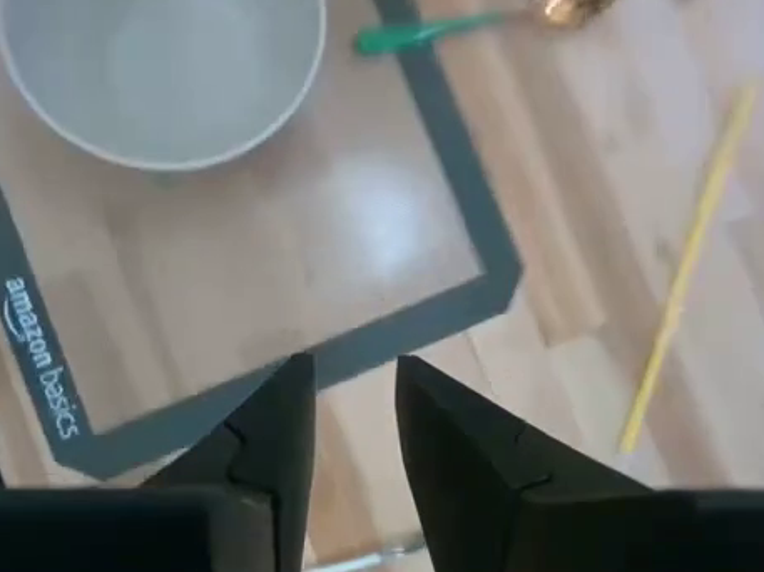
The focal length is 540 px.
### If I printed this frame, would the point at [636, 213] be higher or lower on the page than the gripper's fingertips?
higher

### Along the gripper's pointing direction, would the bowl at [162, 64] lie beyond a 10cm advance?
yes

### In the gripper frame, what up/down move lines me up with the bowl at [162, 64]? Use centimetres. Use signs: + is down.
-6.6

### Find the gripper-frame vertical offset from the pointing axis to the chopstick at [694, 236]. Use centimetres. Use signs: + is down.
4.0

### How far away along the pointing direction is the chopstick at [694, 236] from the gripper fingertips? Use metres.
0.250

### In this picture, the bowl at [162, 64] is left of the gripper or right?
left

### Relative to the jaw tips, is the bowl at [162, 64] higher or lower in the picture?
higher

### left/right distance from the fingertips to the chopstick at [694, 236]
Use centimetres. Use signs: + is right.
24.8

